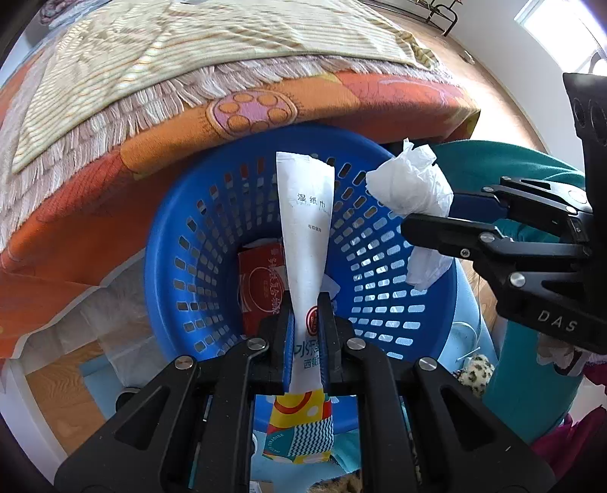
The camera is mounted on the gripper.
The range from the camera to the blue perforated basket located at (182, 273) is 17.7 cm.
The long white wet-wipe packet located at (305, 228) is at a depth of 12.0 cm.
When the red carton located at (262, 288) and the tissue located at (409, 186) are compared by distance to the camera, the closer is the tissue.
